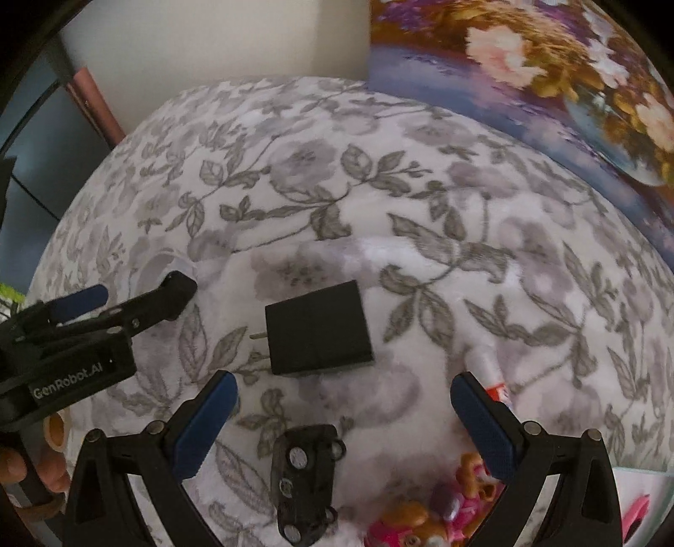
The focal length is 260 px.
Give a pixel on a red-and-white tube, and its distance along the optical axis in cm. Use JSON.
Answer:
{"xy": [491, 375], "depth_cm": 11.6}

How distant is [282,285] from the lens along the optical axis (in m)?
0.163

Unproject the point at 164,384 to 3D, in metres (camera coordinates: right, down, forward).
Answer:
(-0.127, 0.063, 0.146)

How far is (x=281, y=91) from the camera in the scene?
27.3 cm

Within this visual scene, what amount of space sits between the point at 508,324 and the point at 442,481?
10.4 centimetres

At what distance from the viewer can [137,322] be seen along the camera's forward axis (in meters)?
0.119

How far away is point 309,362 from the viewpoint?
4.73 inches

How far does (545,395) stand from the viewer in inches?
4.68

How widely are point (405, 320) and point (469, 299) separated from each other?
0.146ft

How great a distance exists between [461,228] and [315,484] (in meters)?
0.182

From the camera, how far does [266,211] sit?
187 mm

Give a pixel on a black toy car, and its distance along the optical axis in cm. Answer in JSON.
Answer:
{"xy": [306, 484], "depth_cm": 9.6}

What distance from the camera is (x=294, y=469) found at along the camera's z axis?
0.097 metres

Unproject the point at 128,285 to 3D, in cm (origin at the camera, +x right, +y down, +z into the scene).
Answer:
(-19.7, -1.0, 17.9)

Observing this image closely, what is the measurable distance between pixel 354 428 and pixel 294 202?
0.532 ft

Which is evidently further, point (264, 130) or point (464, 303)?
point (264, 130)

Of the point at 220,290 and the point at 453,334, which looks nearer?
the point at 453,334

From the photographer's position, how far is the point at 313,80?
0.915 feet

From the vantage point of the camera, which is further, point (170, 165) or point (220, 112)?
point (220, 112)
